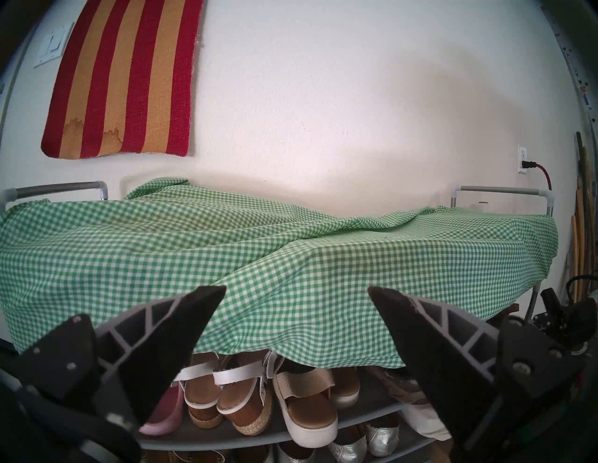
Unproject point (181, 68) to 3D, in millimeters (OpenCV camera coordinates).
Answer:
(-246, -345, 426)

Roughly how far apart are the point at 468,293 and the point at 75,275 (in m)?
0.381

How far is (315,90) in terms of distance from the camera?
1.664 feet

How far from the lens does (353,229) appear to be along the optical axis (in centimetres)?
35.4

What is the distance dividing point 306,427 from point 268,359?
0.331 feet

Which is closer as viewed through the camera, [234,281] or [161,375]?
[161,375]

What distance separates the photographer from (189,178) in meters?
0.473

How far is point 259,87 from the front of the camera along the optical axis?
0.479 meters

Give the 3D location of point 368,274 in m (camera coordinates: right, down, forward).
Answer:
(0.064, 0.040, 0.203)

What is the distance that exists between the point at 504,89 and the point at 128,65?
1.172 metres

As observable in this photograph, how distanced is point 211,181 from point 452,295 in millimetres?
473

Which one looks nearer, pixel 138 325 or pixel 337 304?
pixel 138 325

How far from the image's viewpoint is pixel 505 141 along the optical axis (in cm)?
67.6

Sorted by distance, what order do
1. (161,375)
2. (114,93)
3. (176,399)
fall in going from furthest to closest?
1. (114,93)
2. (176,399)
3. (161,375)

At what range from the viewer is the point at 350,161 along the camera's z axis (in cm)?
55.3

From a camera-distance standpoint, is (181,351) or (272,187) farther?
(272,187)

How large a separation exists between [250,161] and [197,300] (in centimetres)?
45.3

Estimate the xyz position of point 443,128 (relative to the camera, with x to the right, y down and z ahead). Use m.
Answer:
(0.424, -0.295, 0.603)

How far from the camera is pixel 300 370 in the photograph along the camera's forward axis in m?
0.331

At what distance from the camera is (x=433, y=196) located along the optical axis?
62.6 cm

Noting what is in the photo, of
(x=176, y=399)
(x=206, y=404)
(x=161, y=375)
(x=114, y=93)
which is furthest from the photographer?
(x=114, y=93)

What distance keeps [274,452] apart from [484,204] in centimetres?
84.6

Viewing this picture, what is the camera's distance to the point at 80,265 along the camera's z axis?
0.149m
